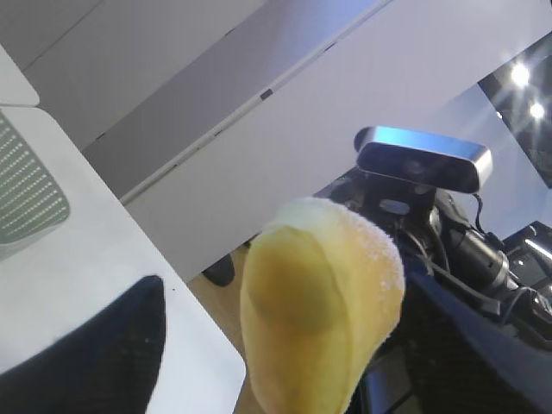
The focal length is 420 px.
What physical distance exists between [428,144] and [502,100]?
350.2 centimetres

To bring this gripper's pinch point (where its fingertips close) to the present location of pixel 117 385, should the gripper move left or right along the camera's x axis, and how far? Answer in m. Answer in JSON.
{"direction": "left", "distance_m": 0.036}

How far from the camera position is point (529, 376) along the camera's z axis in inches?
2.78

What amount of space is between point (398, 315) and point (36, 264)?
0.488 m

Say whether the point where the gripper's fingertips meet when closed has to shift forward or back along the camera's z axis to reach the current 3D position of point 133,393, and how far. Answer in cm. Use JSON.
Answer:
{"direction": "back", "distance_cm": 2.2}

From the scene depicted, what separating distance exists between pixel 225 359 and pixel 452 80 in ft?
3.539

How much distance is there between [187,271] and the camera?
1559 millimetres

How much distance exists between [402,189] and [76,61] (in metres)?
1.681

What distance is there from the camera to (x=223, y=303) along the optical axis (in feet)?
7.474

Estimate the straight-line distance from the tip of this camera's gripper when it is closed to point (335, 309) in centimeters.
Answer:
2.3

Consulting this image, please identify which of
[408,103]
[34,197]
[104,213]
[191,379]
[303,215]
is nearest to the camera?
[303,215]

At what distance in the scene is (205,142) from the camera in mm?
1431

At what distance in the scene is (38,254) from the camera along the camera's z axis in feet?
1.720

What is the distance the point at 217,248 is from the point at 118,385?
1.457 m

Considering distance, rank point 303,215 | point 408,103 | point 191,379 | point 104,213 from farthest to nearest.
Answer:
point 408,103 > point 104,213 > point 191,379 > point 303,215

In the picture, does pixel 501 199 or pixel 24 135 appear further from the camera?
pixel 501 199

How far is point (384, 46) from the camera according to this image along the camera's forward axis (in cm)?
130.5

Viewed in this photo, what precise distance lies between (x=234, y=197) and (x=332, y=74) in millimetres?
520

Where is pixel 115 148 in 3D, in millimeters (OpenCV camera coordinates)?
(-617, -167, 1624)

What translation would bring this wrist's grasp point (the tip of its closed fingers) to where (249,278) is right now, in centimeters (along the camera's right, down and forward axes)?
(-1.2, -0.2, 2.8)

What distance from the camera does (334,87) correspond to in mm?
1348

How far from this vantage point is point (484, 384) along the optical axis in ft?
0.259

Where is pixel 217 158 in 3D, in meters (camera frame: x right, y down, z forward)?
(-0.200, -0.116, 1.431)

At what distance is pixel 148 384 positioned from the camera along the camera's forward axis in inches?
4.26

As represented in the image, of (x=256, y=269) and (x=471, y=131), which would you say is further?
(x=471, y=131)

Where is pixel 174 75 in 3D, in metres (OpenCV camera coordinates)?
(-0.392, -0.448, 1.630)

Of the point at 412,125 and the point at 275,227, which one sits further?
the point at 412,125
